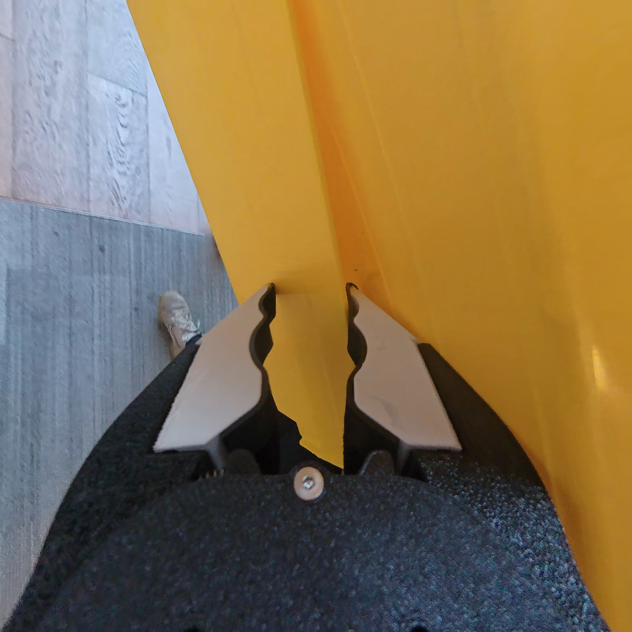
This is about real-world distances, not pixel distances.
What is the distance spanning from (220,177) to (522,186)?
138 millimetres

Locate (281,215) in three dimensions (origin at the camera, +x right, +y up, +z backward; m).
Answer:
(-0.016, 0.047, -0.125)

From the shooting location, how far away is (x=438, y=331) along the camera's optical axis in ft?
0.327

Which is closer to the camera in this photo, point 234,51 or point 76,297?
point 234,51

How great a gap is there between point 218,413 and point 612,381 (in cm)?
10.1

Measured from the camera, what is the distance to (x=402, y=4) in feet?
0.226

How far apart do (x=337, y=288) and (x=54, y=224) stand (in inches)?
43.33

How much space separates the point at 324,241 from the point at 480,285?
6.1 centimetres

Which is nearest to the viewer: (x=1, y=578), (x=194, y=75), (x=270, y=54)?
(x=270, y=54)

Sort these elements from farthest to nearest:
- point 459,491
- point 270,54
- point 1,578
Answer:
point 1,578
point 270,54
point 459,491

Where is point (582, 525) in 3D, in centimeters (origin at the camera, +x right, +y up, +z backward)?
(8.6, -6.8, -8.6)

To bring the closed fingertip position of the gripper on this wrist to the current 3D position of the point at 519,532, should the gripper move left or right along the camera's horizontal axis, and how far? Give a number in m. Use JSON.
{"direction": "right", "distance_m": 0.037}

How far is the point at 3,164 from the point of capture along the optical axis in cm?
75.7

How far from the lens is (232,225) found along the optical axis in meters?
0.156

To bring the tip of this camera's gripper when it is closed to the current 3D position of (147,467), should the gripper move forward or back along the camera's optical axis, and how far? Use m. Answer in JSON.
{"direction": "back", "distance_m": 0.094}

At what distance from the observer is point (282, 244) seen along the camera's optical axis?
0.132 m

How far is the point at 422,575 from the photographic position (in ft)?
0.135

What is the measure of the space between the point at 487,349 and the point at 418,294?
0.029 meters

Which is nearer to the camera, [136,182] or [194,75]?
[194,75]

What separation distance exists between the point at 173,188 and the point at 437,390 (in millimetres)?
1229

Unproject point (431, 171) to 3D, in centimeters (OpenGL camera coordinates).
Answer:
(3.5, 4.3, -8.0)

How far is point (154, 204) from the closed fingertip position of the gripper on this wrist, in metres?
1.098

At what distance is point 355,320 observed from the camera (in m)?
0.107

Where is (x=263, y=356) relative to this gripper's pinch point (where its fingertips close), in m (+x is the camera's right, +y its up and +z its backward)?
(-0.020, -0.030, 0.053)

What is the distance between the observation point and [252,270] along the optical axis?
160 millimetres

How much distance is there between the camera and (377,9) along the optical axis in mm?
74

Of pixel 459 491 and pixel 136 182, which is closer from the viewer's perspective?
pixel 459 491
